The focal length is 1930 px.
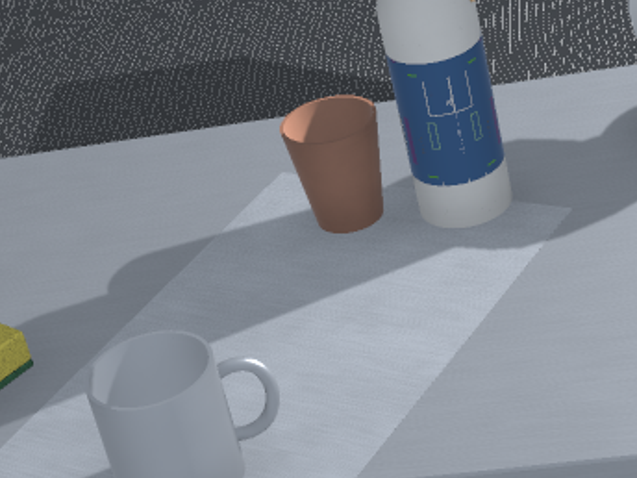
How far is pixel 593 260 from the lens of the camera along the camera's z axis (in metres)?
1.477

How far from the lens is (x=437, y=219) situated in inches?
61.41

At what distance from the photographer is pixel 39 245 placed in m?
1.678

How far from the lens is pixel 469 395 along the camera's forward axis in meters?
1.365

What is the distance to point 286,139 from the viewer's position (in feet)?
5.081

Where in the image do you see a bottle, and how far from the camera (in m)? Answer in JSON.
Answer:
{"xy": [441, 89], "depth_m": 1.490}

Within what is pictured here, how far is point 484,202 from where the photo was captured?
1.546 m

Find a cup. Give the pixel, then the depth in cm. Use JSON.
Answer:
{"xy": [339, 163], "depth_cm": 154.1}

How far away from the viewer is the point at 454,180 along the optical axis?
153.2 cm

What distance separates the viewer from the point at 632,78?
5.598ft
